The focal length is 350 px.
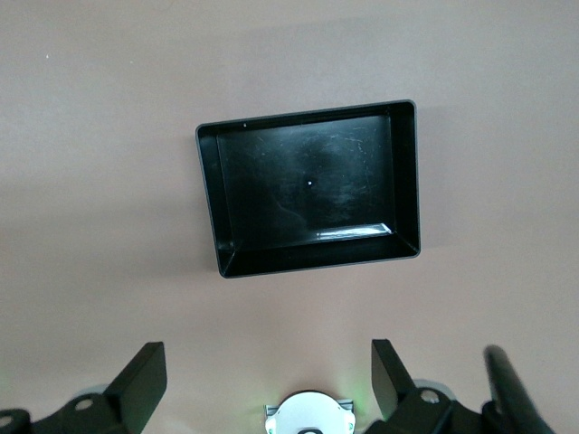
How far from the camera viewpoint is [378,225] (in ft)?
2.100

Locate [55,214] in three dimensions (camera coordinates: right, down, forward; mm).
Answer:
(-432, -7, 634)

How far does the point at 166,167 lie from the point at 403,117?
1.334ft

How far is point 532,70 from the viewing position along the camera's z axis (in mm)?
576

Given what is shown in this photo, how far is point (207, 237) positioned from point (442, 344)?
50.9 centimetres

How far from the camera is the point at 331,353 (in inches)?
27.69

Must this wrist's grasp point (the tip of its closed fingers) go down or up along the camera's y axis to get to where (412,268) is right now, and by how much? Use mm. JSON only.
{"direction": "down", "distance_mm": 36}

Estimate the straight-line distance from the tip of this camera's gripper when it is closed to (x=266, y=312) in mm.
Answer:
535

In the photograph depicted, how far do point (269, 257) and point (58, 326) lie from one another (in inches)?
17.94

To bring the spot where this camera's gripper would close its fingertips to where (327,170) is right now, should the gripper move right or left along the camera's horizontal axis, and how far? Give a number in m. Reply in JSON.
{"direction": "right", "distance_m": 0.074}

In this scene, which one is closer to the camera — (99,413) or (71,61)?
(99,413)

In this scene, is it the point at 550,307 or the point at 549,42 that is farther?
the point at 550,307

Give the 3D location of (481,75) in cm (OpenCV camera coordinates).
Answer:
(31.7, -23.8, 57.8)

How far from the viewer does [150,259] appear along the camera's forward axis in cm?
65.7

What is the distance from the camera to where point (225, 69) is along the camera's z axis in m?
0.578

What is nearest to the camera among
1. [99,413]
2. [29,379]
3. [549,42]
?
[99,413]

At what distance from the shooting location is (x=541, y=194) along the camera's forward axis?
62.5cm

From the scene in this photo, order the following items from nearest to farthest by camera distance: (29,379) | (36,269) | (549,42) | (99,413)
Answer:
1. (99,413)
2. (549,42)
3. (36,269)
4. (29,379)

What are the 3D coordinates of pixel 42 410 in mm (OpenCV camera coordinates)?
(-530, 407, 737)

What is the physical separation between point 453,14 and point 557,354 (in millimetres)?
680

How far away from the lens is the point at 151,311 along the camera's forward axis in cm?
68.3

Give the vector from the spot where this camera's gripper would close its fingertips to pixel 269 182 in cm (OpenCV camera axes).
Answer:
(-2.9, -12.4, 45.8)

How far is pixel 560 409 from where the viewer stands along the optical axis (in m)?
0.730

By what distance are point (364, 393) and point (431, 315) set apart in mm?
220

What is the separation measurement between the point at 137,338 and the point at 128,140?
38.8 cm

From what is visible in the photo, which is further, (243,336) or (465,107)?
(243,336)

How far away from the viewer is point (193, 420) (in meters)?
0.743
